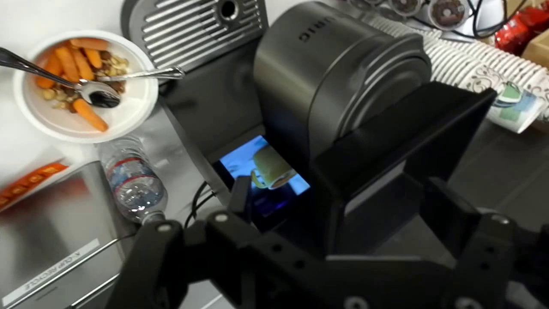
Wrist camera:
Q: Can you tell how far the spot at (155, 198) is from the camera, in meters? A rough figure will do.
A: 0.41 meters
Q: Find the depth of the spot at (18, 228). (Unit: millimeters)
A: 445 millimeters
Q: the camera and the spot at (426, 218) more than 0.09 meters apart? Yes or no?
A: yes
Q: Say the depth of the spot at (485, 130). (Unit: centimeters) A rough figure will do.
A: 73 centimeters
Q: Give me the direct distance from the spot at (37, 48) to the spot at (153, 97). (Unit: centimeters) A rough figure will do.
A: 14 centimeters
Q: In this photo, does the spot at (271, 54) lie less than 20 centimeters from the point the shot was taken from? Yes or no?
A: no
